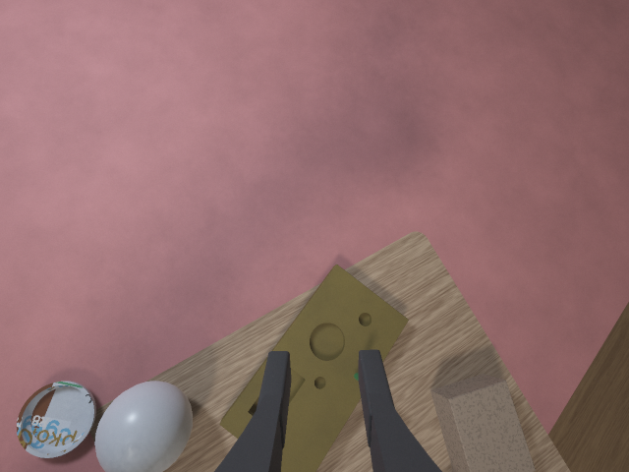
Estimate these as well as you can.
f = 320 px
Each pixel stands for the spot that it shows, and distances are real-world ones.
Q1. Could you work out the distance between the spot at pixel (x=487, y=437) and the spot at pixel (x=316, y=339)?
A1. roughly 174 millimeters

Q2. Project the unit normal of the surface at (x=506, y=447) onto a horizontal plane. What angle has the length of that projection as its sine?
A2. roughly 0°

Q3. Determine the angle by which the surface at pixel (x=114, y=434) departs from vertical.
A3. roughly 66°

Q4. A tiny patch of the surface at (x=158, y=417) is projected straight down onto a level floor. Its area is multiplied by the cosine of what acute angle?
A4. roughly 38°

